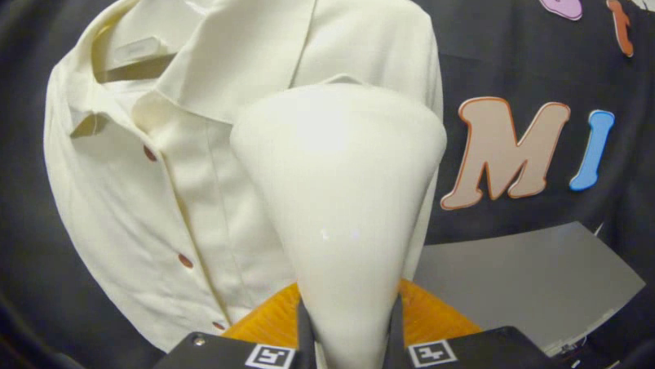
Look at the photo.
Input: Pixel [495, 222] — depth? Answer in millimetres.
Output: I'd say 628 millimetres.
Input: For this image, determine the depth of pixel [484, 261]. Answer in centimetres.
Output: That's 40.2 centimetres.
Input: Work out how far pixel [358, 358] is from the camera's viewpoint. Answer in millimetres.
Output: Roughly 95 millimetres.
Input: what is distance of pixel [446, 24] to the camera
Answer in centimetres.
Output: 40.1 centimetres or so.
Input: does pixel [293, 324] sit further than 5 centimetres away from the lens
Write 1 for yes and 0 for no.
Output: 1
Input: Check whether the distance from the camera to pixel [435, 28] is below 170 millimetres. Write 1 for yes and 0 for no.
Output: 0
